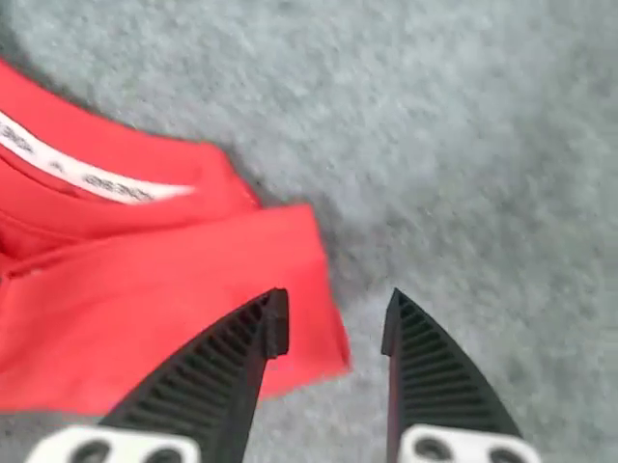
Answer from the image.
The distance between the lens and the red shirt at (146, 318) is 7 in.
The camera is separated from the spot at (587, 364) by 8 in.
The spot at (597, 312) sits 7 in from the camera.
